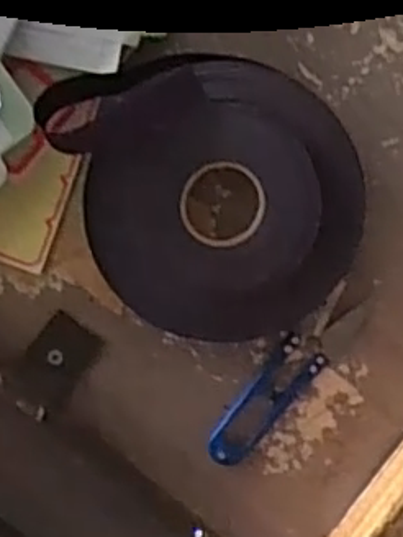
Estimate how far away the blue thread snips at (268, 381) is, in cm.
49.2
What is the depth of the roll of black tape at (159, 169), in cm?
47.6
